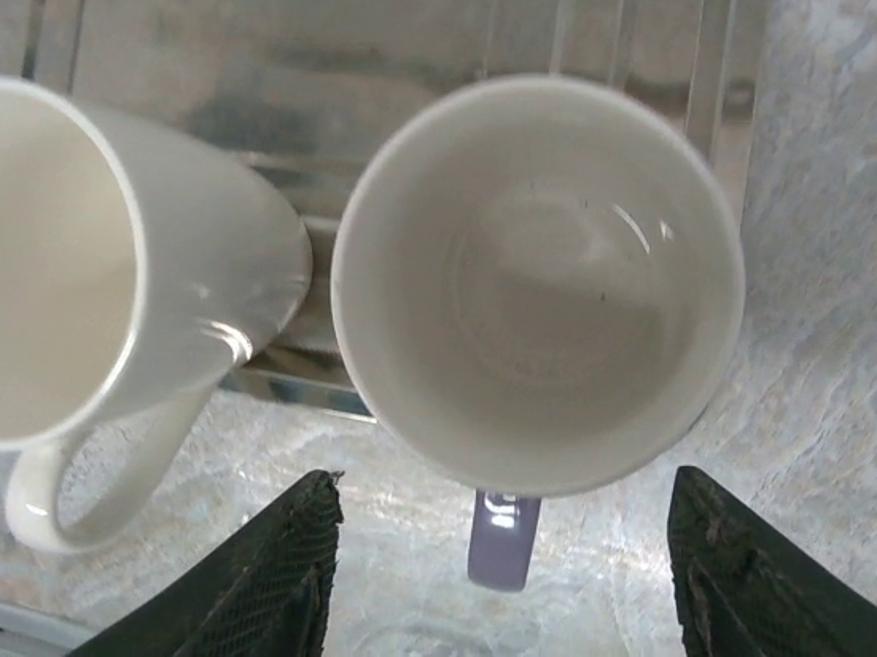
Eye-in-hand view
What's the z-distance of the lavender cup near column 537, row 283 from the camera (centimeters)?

Around 21.4 cm.

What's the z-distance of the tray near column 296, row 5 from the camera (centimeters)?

Around 23.4 cm.

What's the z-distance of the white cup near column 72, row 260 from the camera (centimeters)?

Around 18.8 cm.

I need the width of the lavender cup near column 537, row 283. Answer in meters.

Around 0.085 m.

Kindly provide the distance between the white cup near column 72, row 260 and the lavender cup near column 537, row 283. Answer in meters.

Around 0.146 m.

